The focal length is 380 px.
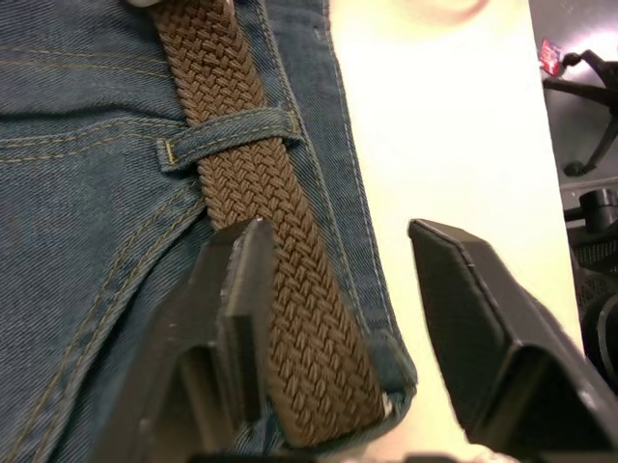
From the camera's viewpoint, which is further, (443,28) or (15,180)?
(443,28)

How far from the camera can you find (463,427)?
74 millimetres

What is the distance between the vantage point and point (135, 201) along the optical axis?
0.356ft

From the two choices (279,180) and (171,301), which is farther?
(279,180)

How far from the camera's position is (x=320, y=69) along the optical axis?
144 millimetres

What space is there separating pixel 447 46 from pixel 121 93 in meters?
0.146

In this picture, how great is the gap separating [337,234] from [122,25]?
95 millimetres

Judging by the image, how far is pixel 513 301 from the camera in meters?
0.063

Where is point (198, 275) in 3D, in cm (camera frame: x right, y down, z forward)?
(-2.0, 0.8, 6.9)

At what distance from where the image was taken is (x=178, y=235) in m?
0.111

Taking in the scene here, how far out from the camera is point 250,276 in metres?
0.070

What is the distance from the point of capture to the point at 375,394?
107 millimetres

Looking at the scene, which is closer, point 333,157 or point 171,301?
point 171,301

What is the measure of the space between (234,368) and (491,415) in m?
0.045

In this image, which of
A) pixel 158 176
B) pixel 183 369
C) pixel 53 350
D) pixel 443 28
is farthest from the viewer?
pixel 443 28

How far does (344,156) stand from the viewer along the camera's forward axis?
13.8 cm

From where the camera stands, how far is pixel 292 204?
0.382 feet

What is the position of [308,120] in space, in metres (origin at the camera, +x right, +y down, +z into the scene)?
(0.000, -0.039, 0.136)

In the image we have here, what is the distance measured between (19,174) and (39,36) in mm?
42

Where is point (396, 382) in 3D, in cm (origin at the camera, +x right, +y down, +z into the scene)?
(2.7, 4.6, 11.5)

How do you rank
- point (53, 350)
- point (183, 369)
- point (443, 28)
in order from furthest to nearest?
point (443, 28), point (53, 350), point (183, 369)

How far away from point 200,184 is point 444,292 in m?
0.077

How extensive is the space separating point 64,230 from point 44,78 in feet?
0.144
